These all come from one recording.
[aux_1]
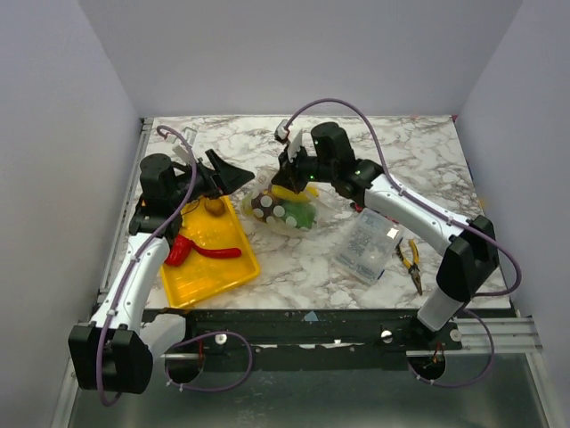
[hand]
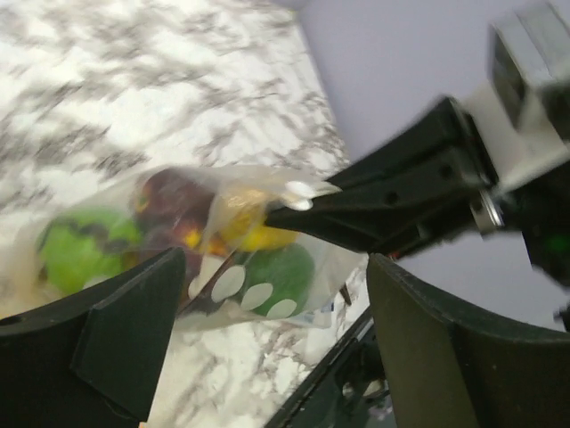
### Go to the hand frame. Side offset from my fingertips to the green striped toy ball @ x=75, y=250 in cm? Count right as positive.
-13.7

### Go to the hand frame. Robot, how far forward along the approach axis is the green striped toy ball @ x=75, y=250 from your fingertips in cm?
5.1

